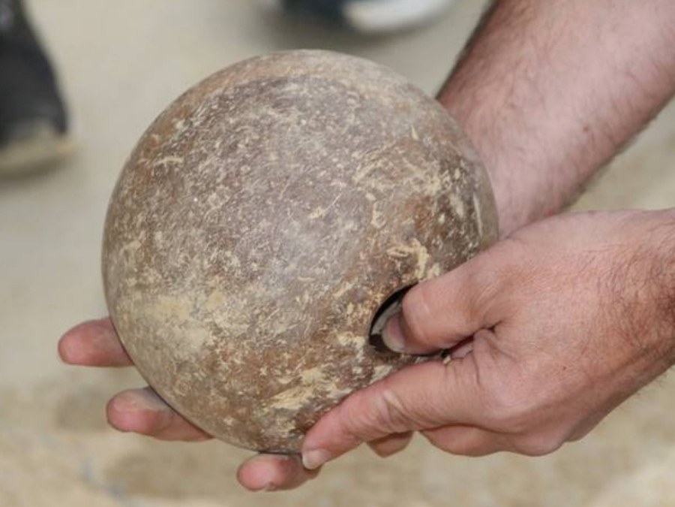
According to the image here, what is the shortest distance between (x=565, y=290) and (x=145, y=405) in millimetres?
591

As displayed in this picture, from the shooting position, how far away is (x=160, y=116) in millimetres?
1723

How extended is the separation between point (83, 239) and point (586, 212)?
1.66m

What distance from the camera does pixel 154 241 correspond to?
1599mm

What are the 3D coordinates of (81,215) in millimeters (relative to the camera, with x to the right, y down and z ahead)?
(-572, -84, 3184)

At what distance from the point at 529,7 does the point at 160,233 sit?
822 millimetres

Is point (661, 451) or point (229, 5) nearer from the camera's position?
point (661, 451)

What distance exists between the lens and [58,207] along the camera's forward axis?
127 inches

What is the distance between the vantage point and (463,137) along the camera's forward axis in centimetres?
172

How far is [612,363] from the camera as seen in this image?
1.62m

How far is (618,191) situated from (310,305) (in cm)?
166

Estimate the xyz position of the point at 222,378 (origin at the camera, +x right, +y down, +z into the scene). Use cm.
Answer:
(-13, 14, 161)

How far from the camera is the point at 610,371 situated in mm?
1633

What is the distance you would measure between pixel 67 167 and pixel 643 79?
1661mm

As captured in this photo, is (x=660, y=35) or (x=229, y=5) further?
(x=229, y=5)

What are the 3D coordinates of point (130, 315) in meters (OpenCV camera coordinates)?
(-0.24, 0.07, 1.65)

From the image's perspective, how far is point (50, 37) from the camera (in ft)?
12.5

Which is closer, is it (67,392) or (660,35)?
(660,35)

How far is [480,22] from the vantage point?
7.32 feet

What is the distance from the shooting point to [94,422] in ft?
8.61

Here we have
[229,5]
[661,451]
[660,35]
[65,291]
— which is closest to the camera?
[660,35]

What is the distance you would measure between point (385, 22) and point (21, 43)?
90cm

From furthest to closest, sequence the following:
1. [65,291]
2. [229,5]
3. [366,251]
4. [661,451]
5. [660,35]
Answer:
[229,5], [65,291], [661,451], [660,35], [366,251]
